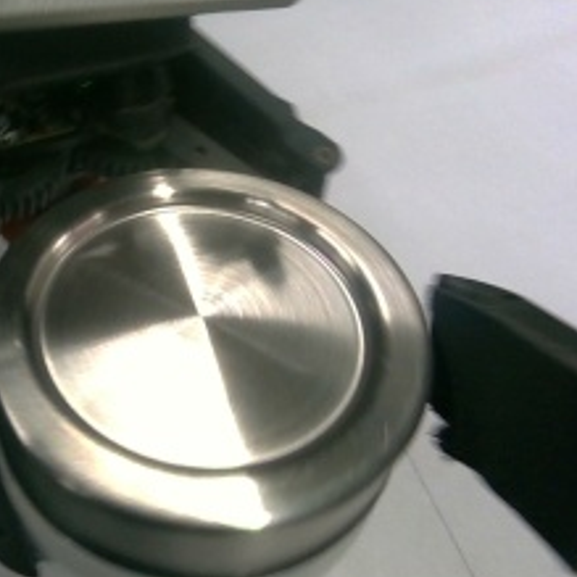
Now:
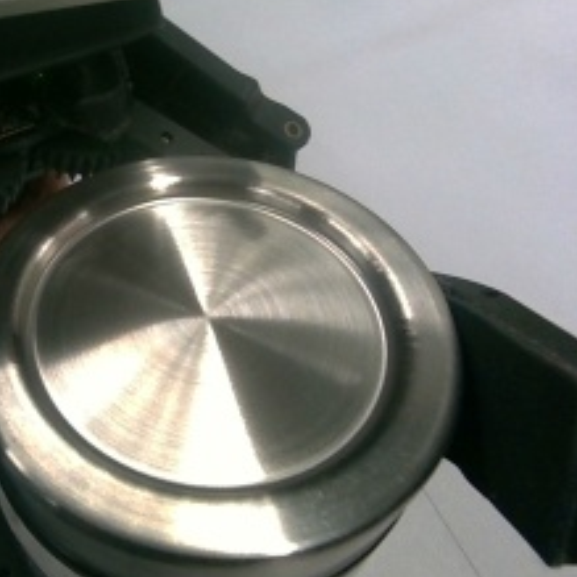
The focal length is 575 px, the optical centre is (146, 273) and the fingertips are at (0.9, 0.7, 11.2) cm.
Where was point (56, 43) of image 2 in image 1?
[96, 54]
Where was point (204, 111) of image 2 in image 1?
[241, 130]
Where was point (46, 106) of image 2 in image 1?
[87, 112]
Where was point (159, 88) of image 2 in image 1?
[200, 105]
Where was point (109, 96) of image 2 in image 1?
[147, 108]
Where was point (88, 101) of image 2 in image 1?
[127, 111]
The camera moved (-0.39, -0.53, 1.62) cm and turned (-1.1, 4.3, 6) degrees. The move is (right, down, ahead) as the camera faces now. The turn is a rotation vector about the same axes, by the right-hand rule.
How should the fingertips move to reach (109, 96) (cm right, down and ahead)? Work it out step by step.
Same point in image 1: (147, 108)
Lens distortion: small, but the shift is too small to rely on once the turn is undone
Depth ≈ 13.4 cm
Right of the camera = (x − centre x) × depth / focal length = (109 − 146) × 13.4 / 575 = -0.9 cm
Down from the camera = (y − centre y) × depth / focal length = (96 − 273) × 13.4 / 575 = -4.1 cm
Offset = (right, down, depth) − fingertips = (-0.9, -4.1, 13.4) − (0.9, 0.7, 11.2) = (-1.8, -4.8, 2.2) cm
Between the fingers? no
